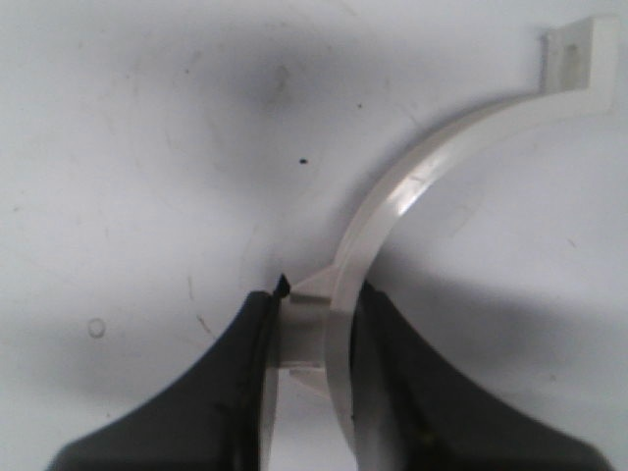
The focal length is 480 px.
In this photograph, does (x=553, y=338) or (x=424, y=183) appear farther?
(x=553, y=338)

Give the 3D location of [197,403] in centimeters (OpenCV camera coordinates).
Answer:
(-1.7, 2.8, 7.2)

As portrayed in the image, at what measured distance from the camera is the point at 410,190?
0.387 ft

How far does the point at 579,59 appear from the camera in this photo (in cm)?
11.7

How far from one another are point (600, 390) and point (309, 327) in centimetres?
9.1

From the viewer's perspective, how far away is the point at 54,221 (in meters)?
0.126

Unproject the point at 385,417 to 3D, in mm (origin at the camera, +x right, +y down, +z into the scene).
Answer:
(12, 35, 83)

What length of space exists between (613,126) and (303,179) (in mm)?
84

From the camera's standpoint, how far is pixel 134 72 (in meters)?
0.120

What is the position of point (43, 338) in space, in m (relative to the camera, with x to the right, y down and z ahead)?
(-0.074, 0.034, 0.132)

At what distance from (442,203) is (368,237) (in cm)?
2.5

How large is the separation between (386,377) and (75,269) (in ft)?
0.292

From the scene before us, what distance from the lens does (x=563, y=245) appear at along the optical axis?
13.4cm

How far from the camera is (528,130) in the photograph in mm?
128

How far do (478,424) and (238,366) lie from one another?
0.040m

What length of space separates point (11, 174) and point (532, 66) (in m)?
0.136

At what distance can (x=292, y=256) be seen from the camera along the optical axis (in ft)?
0.429

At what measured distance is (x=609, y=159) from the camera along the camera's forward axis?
0.130 meters

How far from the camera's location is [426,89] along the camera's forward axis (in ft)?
0.408
